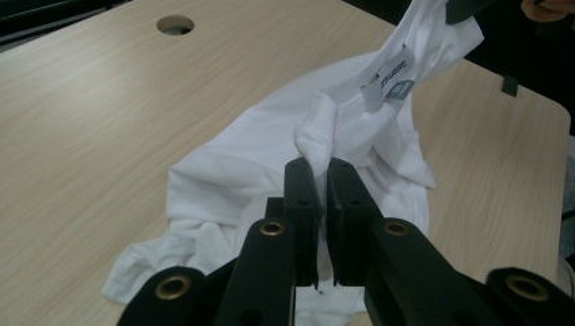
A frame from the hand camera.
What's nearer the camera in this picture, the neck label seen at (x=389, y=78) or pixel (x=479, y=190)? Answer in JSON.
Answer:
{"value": "neck label seen at (x=389, y=78)"}
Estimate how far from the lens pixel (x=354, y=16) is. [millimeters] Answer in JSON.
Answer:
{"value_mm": 481}
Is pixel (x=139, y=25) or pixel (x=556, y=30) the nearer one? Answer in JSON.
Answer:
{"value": "pixel (x=556, y=30)"}
